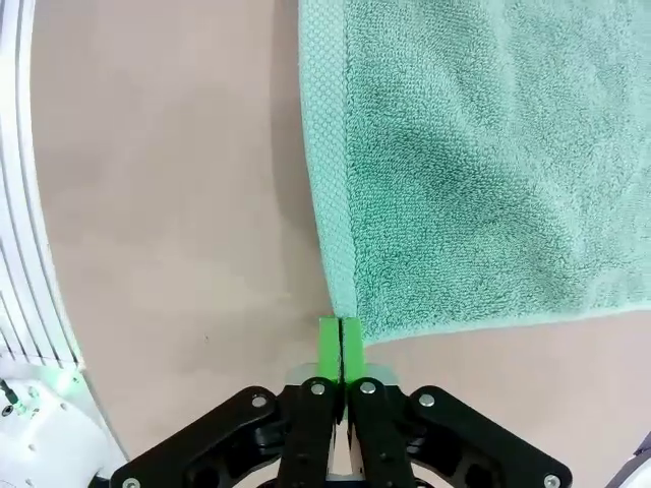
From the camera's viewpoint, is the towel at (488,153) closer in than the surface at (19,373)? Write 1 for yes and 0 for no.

1

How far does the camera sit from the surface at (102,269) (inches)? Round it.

Approximately 6 inches.

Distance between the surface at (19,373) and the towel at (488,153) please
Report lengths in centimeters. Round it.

Close to 53 centimeters.

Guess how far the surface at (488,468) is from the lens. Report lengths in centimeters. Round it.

It's roughly 8 centimeters from the lens.

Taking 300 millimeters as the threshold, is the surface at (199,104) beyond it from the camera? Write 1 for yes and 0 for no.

0

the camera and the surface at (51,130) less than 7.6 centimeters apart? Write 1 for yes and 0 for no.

0

